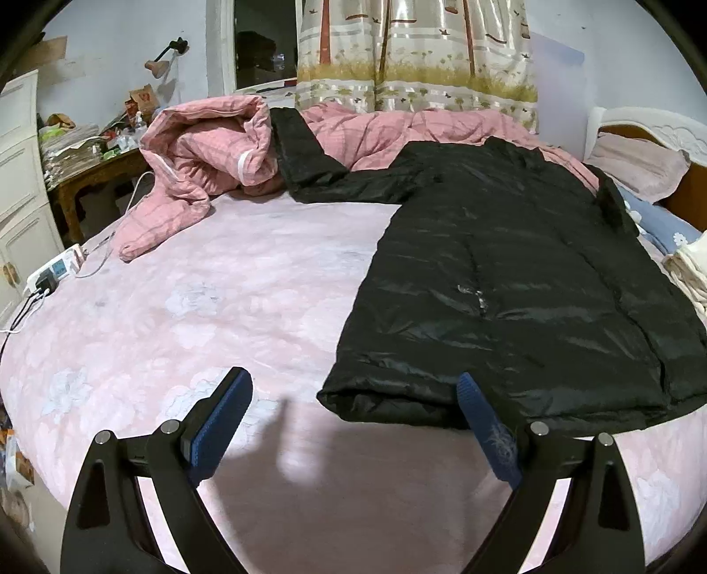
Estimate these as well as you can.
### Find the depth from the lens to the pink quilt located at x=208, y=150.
About 16.8in.

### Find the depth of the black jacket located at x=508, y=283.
About 8.9in.

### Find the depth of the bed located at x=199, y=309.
About 9.2in.

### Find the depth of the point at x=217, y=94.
About 45.6in.

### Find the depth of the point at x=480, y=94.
About 36.3in.

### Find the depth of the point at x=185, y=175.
About 17.0in.

